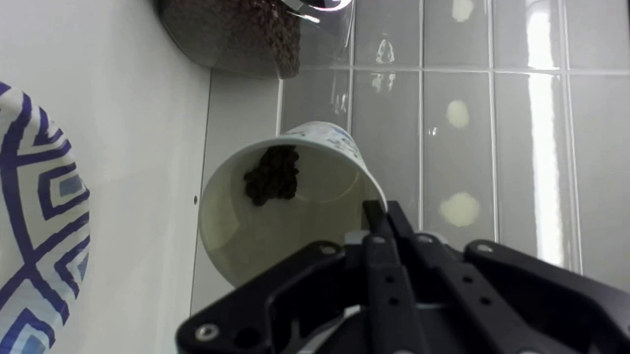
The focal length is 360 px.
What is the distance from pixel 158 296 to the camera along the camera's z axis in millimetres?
376

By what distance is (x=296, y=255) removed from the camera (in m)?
0.118

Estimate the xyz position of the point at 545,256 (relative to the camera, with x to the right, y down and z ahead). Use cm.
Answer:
(30.5, 10.3, 48.4)

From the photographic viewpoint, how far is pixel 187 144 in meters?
0.435

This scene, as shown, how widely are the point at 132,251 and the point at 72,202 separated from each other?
0.448 feet

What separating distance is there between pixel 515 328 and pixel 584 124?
54.6cm

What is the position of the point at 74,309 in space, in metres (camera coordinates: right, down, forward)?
(-0.170, 0.091, 0.253)

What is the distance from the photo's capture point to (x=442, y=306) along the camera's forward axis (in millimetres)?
98

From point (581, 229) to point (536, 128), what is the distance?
14.8 cm

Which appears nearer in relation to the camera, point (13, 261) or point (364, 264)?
point (364, 264)

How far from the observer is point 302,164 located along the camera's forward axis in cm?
22.2

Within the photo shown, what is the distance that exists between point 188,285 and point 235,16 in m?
0.320

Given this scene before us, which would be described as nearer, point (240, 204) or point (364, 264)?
point (364, 264)

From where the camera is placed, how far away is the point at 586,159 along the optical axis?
495mm

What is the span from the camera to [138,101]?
1.062ft

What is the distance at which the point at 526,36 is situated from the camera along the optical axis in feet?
1.695

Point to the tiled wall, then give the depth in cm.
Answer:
(386, 123), 51.3 cm
